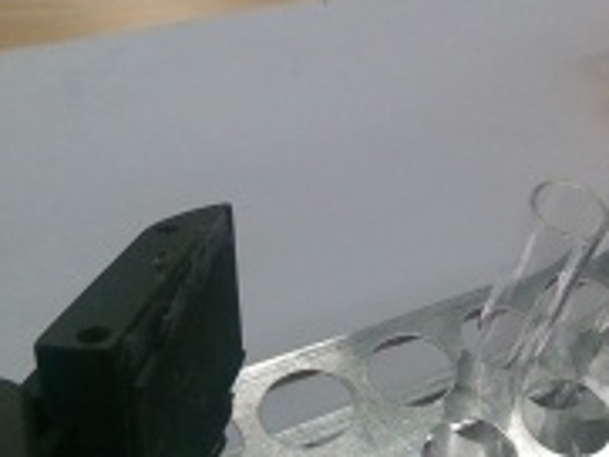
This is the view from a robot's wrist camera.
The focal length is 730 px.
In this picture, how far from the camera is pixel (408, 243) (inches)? 11 in.
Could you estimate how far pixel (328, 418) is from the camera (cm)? 14 cm.
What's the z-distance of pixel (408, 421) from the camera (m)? 0.14 m.
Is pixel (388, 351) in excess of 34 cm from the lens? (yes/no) No.
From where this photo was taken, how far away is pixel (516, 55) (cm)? 39 cm.
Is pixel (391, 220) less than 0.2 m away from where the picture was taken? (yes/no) No.
